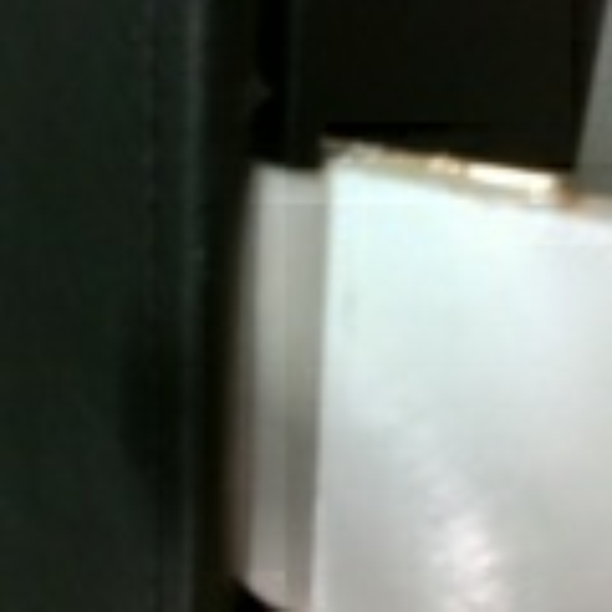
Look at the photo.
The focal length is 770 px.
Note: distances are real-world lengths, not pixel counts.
Distance (point (38, 553), point (283, 43)) = 3.2 inches
Distance (point (415, 73), point (186, 512)) = 1.8 inches
Distance (point (53, 242), point (211, 344)) = 1.1 inches
camera-to-point (53, 242) distance = 3.3 inches
point (38, 553) depth value = 4.3 inches
